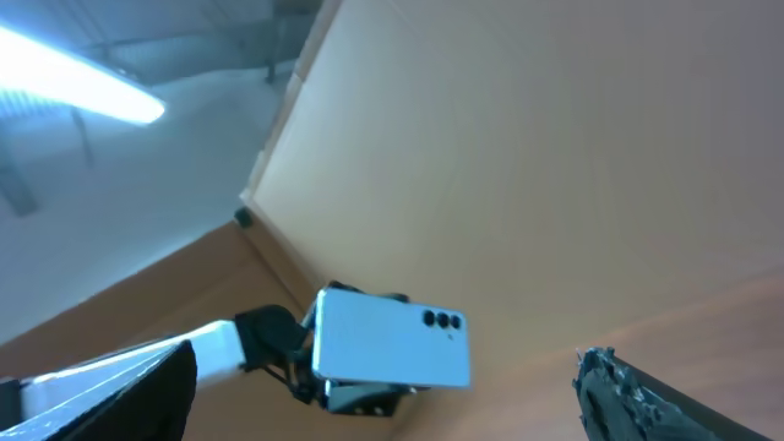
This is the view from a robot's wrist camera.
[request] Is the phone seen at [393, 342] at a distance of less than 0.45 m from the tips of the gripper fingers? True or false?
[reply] true
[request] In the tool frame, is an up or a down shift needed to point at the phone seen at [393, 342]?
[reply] down
